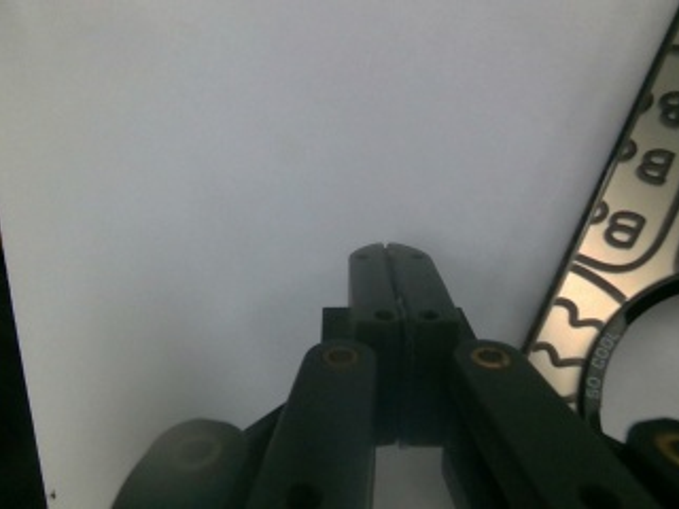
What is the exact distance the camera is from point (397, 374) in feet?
0.246

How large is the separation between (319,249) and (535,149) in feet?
0.198

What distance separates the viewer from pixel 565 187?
0.362ft

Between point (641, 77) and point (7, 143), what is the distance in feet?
0.655

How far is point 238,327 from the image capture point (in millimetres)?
123

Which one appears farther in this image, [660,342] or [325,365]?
[660,342]

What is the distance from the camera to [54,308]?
140mm

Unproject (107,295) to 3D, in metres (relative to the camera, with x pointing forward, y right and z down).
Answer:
(0.137, -0.069, 0.012)

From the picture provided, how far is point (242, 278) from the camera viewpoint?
127 millimetres

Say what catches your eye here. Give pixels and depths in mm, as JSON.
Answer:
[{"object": "plate", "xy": [671, 168], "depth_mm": 94}]

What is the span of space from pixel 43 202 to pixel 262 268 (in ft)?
0.275

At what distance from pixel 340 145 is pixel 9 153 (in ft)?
0.397

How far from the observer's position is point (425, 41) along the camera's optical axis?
0.131m

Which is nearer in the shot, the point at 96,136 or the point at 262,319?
the point at 262,319

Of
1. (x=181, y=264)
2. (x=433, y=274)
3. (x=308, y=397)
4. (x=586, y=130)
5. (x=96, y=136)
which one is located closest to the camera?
(x=308, y=397)

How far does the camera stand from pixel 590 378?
89mm

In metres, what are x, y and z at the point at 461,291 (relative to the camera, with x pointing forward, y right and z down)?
(0.110, 0.029, 0.009)

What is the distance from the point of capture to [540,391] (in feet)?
0.192
